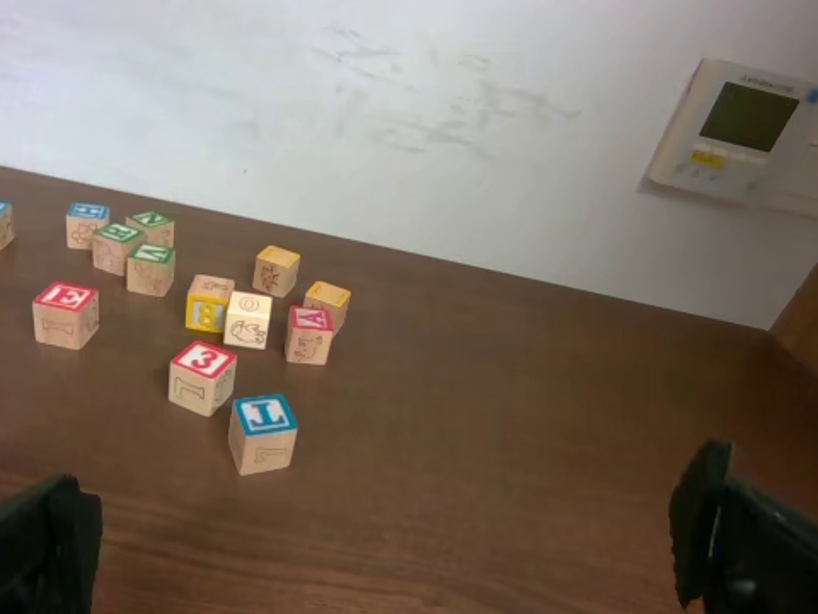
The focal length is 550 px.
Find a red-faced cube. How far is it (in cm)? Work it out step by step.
Pixel: (65, 306)
Edges: (59, 345), (71, 284)
Apparent size = sqrt((71 - 59)^2 + (345 - 284)^2) = 62 px
True size: about 4.0 cm
Depth = focal length * true size / apparent size = 550 * 4.0 / 62 = 35.5 cm
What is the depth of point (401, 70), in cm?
53.8
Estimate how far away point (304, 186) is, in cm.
59.5
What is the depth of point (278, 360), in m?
0.406
